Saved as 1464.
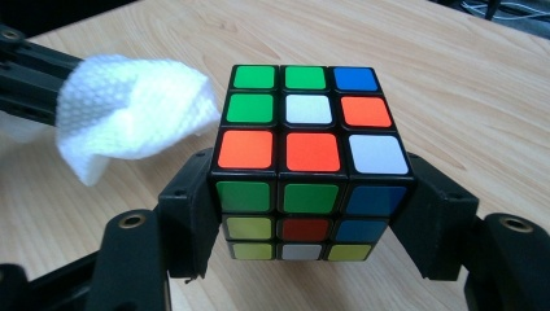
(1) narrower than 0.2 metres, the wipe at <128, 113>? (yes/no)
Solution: yes
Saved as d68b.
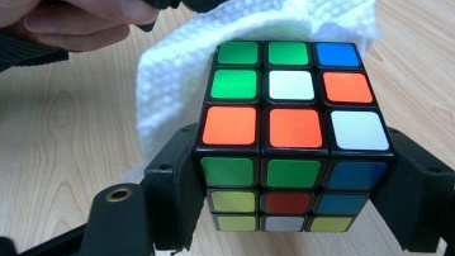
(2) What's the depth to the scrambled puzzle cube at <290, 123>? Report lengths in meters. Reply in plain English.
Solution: The scrambled puzzle cube at <290, 123> is at a depth of 0.072 metres.
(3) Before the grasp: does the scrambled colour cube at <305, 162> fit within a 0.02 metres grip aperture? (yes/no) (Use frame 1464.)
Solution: no
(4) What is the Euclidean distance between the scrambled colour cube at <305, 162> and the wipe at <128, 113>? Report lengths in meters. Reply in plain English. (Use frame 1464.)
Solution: Measured in 3D, the distance from the scrambled colour cube at <305, 162> to the wipe at <128, 113> is 0.093 metres.
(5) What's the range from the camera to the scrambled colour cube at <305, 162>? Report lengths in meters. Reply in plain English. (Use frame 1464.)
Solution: As far as I can tell, the scrambled colour cube at <305, 162> is 0.070 metres from the camera.
